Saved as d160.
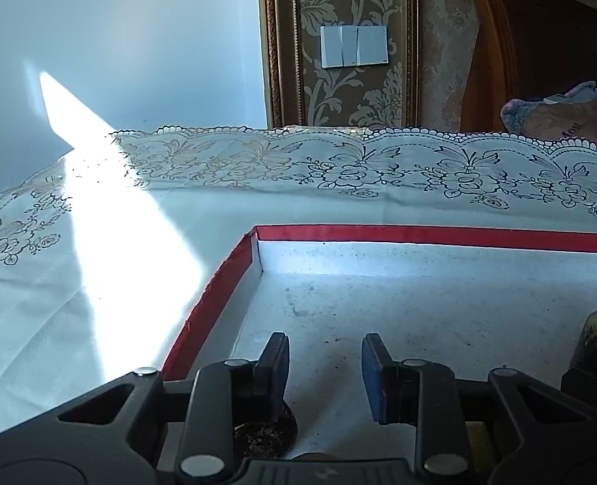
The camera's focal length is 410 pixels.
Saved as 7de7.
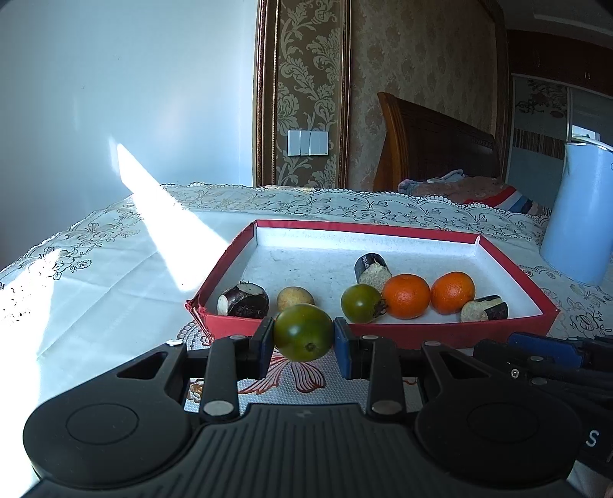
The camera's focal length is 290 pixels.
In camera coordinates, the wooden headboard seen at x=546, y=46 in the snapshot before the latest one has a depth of 1061 mm.
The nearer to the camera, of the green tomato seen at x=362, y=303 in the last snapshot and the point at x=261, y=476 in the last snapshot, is the point at x=261, y=476 in the last snapshot.
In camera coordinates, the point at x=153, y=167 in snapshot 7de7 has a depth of 761 mm.
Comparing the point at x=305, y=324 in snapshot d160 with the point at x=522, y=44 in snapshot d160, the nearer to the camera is the point at x=305, y=324 in snapshot d160.
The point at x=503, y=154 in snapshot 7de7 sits 2430 mm from the camera.
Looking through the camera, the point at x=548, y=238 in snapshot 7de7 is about 365 mm away.
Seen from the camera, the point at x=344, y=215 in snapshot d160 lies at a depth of 343 mm.
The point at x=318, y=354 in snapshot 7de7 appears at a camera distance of 138 mm.
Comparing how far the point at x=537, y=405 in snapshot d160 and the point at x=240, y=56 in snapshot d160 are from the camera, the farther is the point at x=240, y=56 in snapshot d160.
